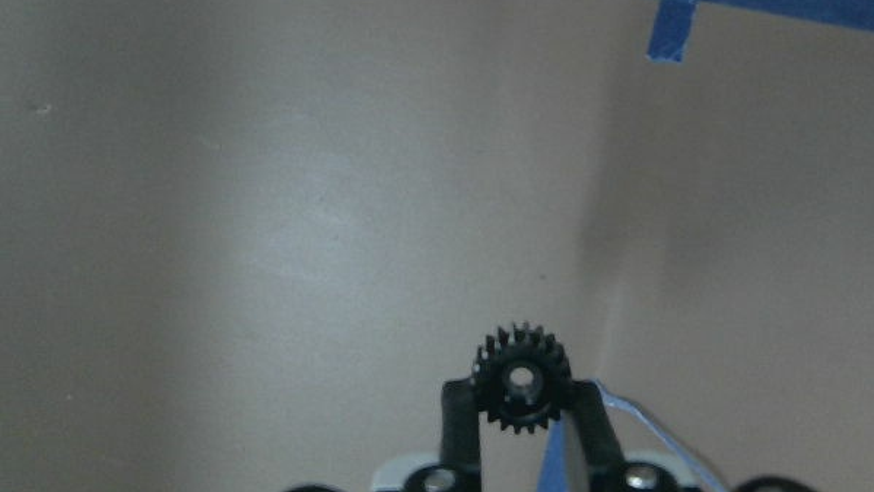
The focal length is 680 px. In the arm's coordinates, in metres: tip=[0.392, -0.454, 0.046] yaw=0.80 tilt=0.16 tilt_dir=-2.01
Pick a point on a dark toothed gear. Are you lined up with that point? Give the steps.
Dark toothed gear: at (523, 384)
Spot straight below the gripper: (519, 424)
Error right in the picture ≈ 0.000 m
Error up in the picture ≈ 0.006 m
Picture right, in the arm's axes = (cos(yaw), sin(yaw)) = (cos(0.80), sin(0.80)) = (0.697, 0.717)
Picture up, in the arm's axes = (-sin(yaw), cos(yaw)) = (-0.717, 0.697)
Move = error right * picture right + error up * picture up = 0.000 * (0.697, 0.717) + 0.006 * (-0.717, 0.697) = (-0.004, 0.004) m
Goal = tip + move = (0.392, -0.454) + (-0.004, 0.004) = (0.388, -0.450) m
Distance to move = sqrt((-0.004)^2 + 0.004^2) = 0.006 m
Lined up (within 0.02 m)? 0.006 < 0.02, so yes
